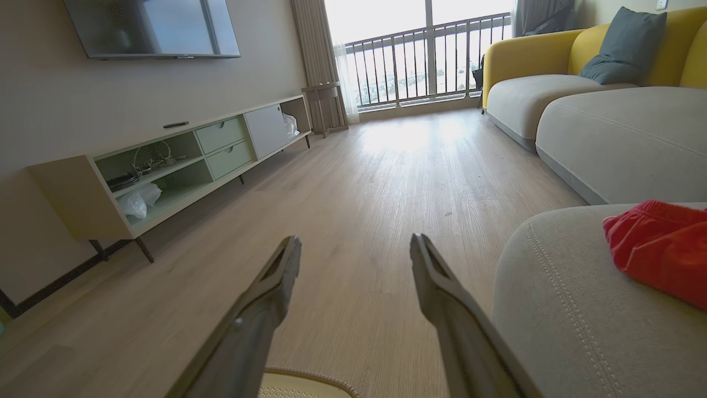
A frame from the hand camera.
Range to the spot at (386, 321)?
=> 71.2cm
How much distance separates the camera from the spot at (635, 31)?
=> 117.5cm
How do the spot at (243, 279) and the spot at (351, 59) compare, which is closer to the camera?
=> The spot at (243, 279)
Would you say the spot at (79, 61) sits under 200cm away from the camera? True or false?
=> True
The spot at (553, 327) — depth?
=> 30.3cm
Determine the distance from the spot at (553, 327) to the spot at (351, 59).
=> 366.4cm
